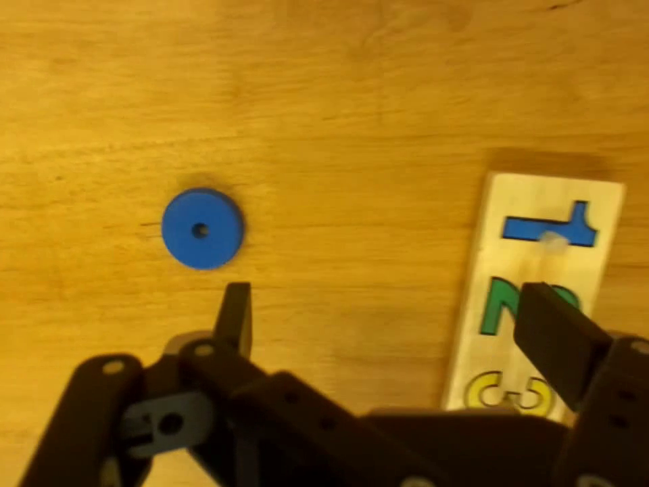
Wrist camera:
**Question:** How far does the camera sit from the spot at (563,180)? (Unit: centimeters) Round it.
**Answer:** 21 cm from the camera.

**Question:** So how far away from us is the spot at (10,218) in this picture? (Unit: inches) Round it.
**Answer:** Roughly 9 in from the viewpoint.

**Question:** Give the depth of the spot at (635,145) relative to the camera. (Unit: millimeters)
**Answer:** The spot at (635,145) sits about 214 mm away.

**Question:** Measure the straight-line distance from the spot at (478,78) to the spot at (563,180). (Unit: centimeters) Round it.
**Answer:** Approximately 5 cm.

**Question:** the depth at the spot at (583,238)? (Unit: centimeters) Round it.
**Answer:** About 22 cm from the camera.

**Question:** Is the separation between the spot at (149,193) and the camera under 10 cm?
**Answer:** No.

